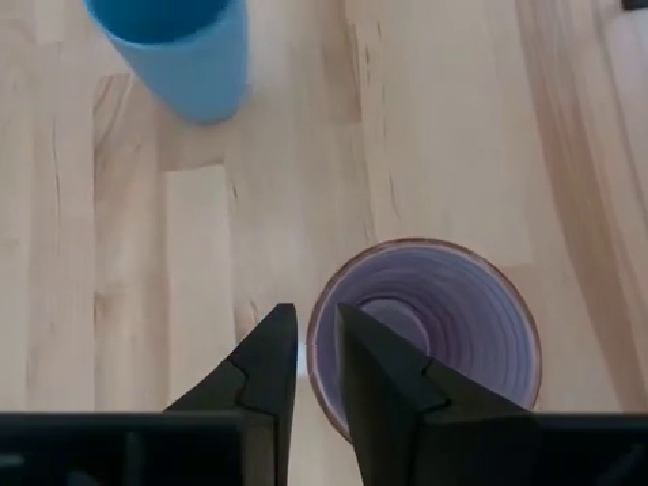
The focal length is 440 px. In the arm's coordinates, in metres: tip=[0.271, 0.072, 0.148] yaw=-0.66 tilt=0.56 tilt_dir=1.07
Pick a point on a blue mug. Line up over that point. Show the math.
Blue mug: at (203, 46)
Where the gripper would land: (324, 325)
Error right in the image ≈ -0.057 m
Error up in the image ≈ 0.135 m
Image right, in the arm's axes = (cos(yaw), sin(yaw)) = (cos(-0.66), sin(-0.66)) = (0.790, -0.613)
Image up, in the arm's axes = (-sin(yaw), cos(yaw)) = (0.613, 0.790)
Move = error right * image right + error up * image up = -0.057 * (0.790, -0.613) + 0.135 * (0.613, 0.790) = (0.038, 0.142) m
New position = tip + move = (0.271, 0.072) + (0.038, 0.142) = (0.309, 0.214) m
Distance to move = sqrt(0.038^2 + 0.142^2) = 0.147 m
Lined up already (within 0.02 m)? 0.147 >= 0.02, so no
